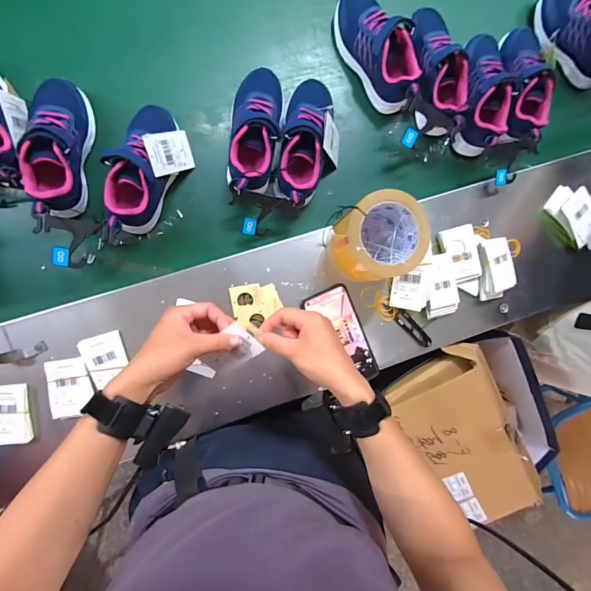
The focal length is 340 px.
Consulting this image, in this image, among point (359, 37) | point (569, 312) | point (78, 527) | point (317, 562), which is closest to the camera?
point (317, 562)

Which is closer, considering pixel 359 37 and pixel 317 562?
pixel 317 562

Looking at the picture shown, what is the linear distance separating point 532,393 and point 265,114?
0.676 metres

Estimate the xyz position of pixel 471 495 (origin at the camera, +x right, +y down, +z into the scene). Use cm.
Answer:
(29.8, 34.0, 55.4)

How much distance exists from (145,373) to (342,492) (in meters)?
0.264

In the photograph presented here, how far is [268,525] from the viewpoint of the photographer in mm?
267

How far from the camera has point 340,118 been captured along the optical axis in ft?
1.846

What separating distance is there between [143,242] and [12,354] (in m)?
0.226

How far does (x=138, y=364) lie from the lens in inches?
13.15

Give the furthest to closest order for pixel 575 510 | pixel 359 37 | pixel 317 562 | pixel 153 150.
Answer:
pixel 575 510 → pixel 359 37 → pixel 153 150 → pixel 317 562

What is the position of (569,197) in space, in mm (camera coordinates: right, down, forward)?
(457, -161, 585)

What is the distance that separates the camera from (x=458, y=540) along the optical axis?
295 millimetres

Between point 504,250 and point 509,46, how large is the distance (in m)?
0.329

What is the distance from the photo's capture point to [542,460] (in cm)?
66.2

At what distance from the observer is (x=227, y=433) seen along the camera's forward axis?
0.469 metres

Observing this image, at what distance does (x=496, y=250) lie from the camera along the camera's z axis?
1.821 ft

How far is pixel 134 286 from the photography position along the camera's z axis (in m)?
0.477

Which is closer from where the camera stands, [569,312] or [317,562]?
[317,562]

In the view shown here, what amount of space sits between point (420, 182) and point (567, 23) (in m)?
0.349

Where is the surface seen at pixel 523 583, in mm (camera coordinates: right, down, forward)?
(992, 1253, 1393)

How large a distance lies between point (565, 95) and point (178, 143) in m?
0.705

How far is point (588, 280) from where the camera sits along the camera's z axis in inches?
25.27

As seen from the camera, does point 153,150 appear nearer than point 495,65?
Yes
